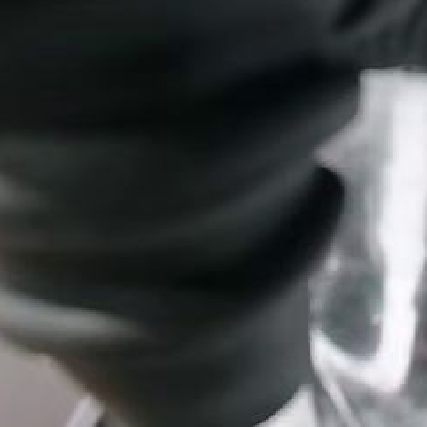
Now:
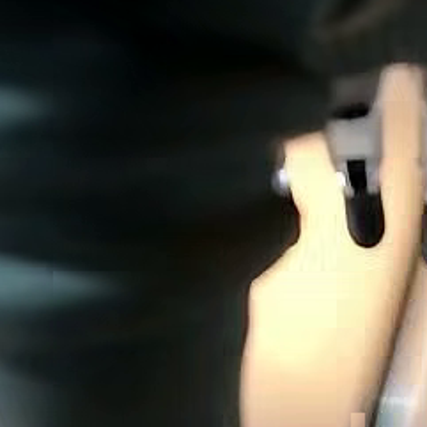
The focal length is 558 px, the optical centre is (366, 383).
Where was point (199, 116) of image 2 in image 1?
on the gripper
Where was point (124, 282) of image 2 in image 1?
on the gripper
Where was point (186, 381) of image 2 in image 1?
on the gripper
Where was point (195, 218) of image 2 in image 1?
on the gripper
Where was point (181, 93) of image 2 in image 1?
on the gripper
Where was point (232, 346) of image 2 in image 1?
on the gripper
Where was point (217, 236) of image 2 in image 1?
on the gripper
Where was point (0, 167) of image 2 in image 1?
on the gripper
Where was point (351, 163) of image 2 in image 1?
on the gripper
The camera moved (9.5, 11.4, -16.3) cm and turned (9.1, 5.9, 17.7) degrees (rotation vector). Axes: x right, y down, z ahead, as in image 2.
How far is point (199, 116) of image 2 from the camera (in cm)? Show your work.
Same point in image 1: it moves with the camera, so can't triangulate
Estimated depth ~ 5.2 cm
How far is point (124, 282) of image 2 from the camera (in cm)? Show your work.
Same point in image 1: it moves with the camera, so can't triangulate
Estimated depth ~ 5.7 cm
